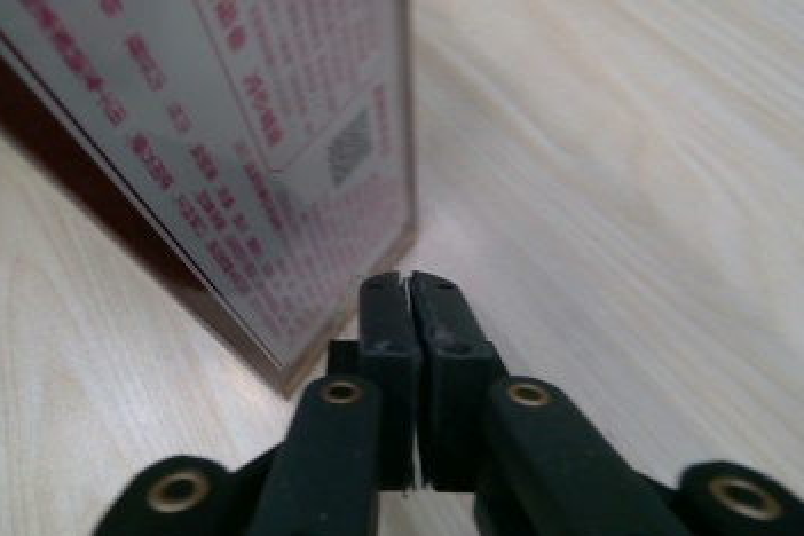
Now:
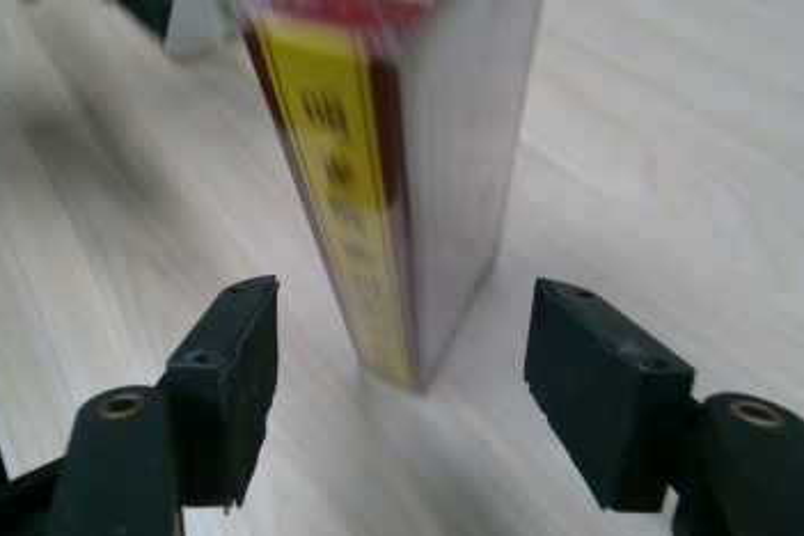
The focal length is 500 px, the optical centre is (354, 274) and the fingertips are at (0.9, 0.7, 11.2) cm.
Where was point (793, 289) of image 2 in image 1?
[775, 329]
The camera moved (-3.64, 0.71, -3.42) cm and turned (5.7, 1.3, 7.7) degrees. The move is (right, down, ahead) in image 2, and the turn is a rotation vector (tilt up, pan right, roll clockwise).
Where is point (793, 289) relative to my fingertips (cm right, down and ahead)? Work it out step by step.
Same point in image 1: (775, 329)
Lens distortion: small
Without the rotation = (775, 329) rotated by (-5.7, -1.3, -7.7) degrees = (767, 322)
Disparity in y = 322 - 289 = 33 px
Pixels from centre = 322 - 274 = 48 px
Depth = (focal length * move down - pixels from centre * move ahead) / disparity = (500 * 0.71 - 48 * (-3.42)) / 33 = (355 - (-164.16)) / 33 = 519.16 / 33 = 15.7 cm
Right of the camera: about 14.0 cm
Down from the camera: about 0.5 cm
Offset = (right, down, depth) - fingertips = (14.0, 0.5, 15.7) - (0.9, 0.7, 11.2) = (13.1, -0.2, 4.5) cm
Between the fingers? no
